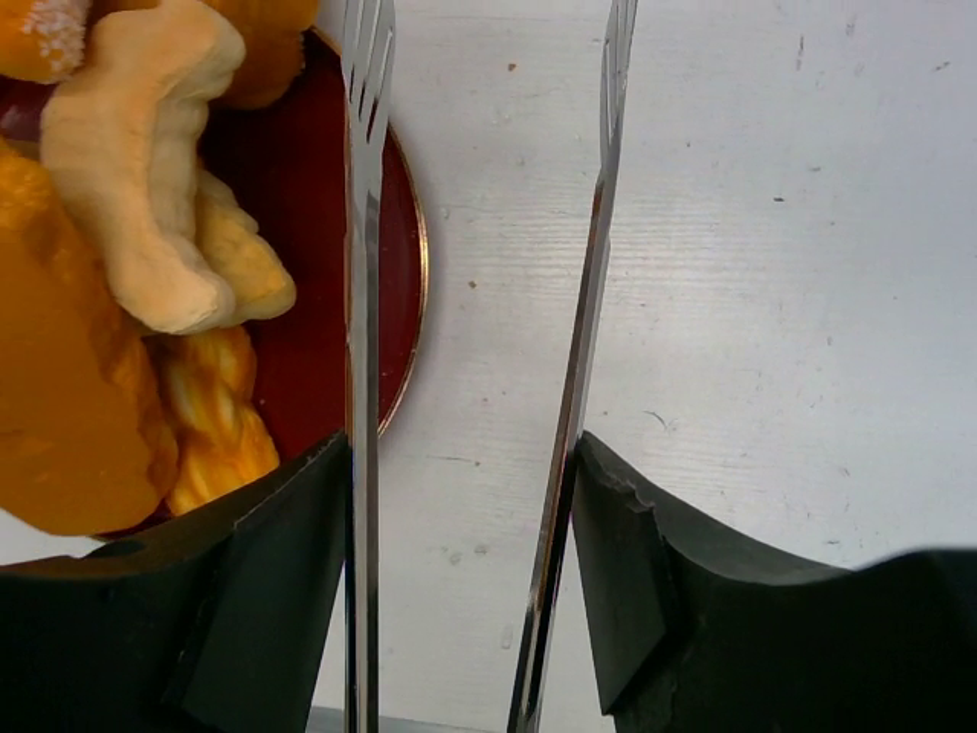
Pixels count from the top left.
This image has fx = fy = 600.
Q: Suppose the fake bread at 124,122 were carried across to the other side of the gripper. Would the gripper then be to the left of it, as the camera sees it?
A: yes
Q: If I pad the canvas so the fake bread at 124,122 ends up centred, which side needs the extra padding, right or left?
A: left
